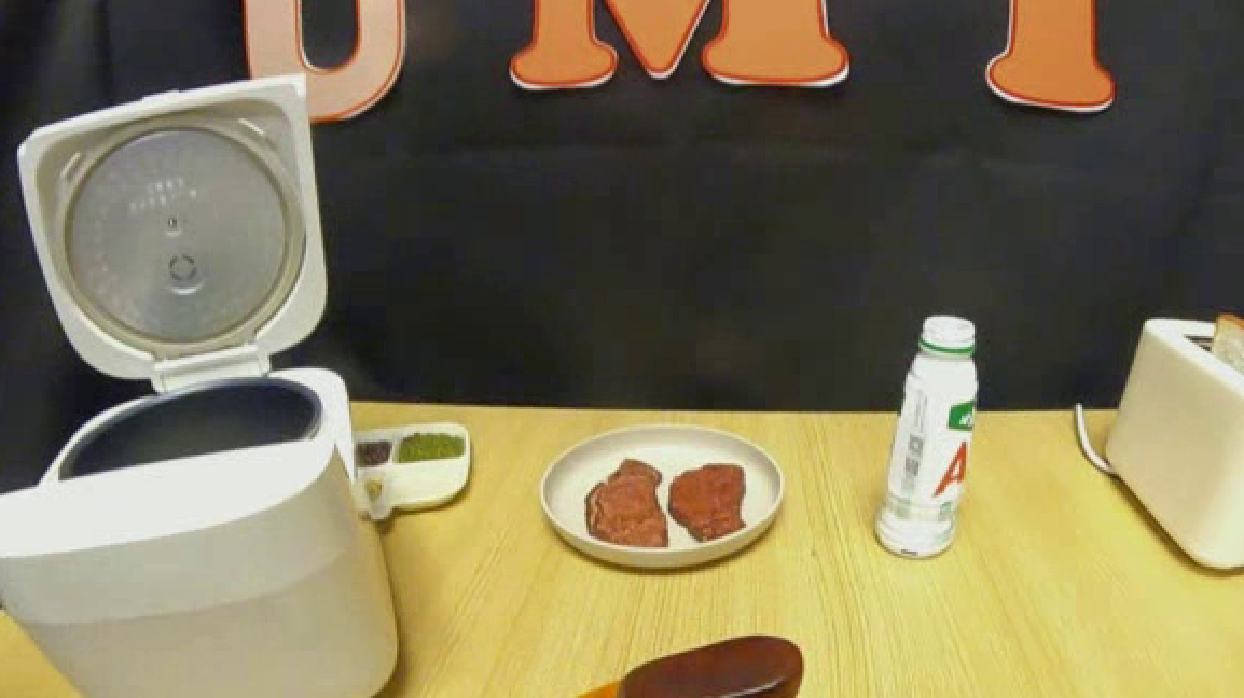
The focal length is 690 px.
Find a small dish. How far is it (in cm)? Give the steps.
Pixel: (675, 447)
Opposite edges: (542, 497), (781, 497)
Size in pixels = 781 - 542 = 239 px
Actual size ≈ 19.3 cm
Depth = focal length × actual size / size in pixels = 690 × 19.3 / 239 = 55.7 cm
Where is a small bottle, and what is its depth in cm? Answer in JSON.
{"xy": [915, 526], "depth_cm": 44.0}
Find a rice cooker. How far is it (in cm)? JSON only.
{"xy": [177, 565], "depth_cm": 22.9}
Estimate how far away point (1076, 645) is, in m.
0.334
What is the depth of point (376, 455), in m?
0.631
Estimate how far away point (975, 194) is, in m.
0.651
